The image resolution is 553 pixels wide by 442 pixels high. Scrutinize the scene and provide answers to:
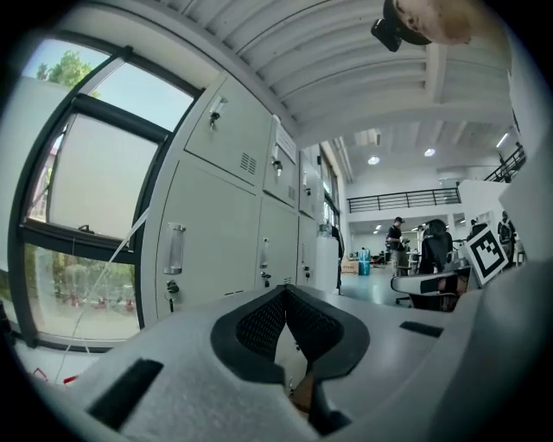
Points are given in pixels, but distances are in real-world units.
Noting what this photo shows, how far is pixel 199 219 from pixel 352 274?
4697 mm

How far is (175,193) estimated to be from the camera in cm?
24.2

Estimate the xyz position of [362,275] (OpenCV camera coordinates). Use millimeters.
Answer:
(2642, 1758, 3603)

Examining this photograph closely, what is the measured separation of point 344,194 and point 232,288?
6208 mm

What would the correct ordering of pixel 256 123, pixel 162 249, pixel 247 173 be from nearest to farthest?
1. pixel 162 249
2. pixel 247 173
3. pixel 256 123

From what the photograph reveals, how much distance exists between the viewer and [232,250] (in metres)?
0.358

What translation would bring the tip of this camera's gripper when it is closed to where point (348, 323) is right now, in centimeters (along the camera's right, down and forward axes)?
(2.8, 0.1, -5.6)

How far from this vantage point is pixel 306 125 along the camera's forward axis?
160.1 centimetres

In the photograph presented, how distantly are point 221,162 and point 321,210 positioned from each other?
91.8 centimetres

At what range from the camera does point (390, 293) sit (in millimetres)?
1868

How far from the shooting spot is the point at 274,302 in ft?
0.292

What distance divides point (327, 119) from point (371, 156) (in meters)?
5.107

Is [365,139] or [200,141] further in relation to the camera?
[365,139]

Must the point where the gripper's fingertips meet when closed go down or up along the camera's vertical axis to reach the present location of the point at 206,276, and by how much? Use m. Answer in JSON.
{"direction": "down", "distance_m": 0.085}

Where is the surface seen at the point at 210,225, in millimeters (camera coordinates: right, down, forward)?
(-176, 12, 308)

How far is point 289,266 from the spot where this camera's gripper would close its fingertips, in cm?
51.0

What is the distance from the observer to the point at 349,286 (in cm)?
265.4

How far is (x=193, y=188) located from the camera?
277 mm

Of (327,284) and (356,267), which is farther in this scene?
(356,267)

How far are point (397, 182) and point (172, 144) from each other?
23.298 ft

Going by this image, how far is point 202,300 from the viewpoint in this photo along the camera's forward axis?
0.264 m

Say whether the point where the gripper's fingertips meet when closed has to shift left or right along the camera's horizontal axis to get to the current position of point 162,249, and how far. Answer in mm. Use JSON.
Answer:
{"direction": "left", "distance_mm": 249}

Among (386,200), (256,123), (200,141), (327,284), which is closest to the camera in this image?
(200,141)

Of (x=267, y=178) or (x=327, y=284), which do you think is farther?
(x=327, y=284)

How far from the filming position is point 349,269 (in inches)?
158.63

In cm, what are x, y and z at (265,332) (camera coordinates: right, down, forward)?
(-1.0, 7.9, 7.5)

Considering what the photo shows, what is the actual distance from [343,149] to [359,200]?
7.973 feet
